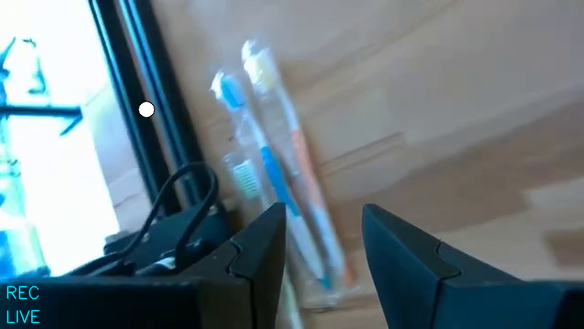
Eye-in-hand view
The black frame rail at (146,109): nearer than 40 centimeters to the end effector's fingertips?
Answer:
Yep.
